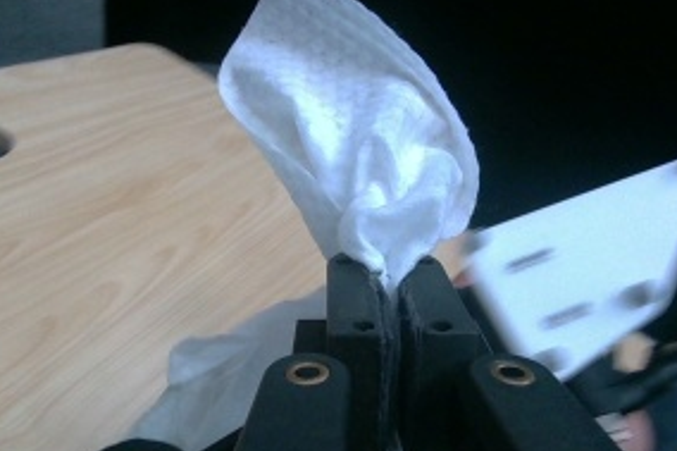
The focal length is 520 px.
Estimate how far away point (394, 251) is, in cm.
10.5
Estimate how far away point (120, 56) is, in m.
0.518
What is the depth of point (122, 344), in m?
0.284
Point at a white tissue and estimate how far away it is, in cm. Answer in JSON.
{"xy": [330, 89], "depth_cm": 11.9}
